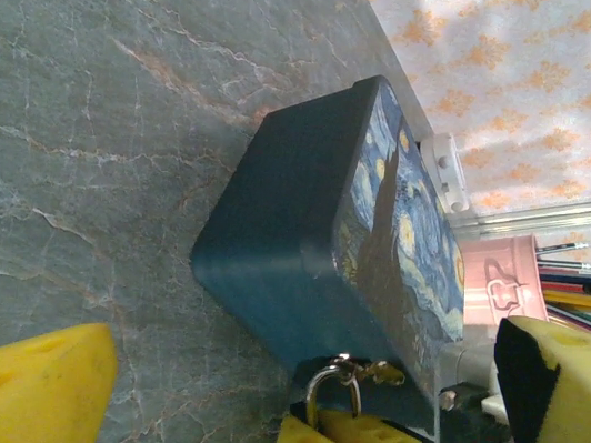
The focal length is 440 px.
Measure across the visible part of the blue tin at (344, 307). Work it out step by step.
Real span ≈ 16.8 cm
Edge pixels: (268, 116), (388, 418)
Apparent span = √((388 − 268)² + (418 − 116)²) = 325 px
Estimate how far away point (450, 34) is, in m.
0.554
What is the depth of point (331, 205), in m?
0.165
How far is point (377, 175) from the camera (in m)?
0.199
